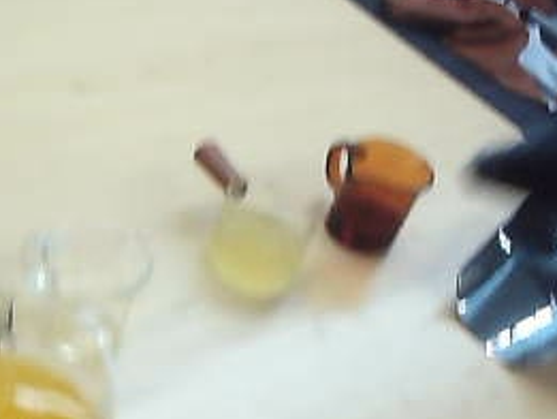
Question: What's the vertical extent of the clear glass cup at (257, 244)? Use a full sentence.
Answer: In this pose, the height of the clear glass cup at (257, 244) is 1.8 in.

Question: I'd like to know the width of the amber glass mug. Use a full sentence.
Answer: The real width of the amber glass mug is roughly 2.1 in.

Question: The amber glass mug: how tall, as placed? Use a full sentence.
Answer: In this pose, the height of the amber glass mug is 2.4 in.

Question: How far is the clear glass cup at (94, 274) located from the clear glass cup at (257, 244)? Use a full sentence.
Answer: The estimated distance from the clear glass cup at (257, 244) to the clear glass cup at (94, 274) is 4.0 in.

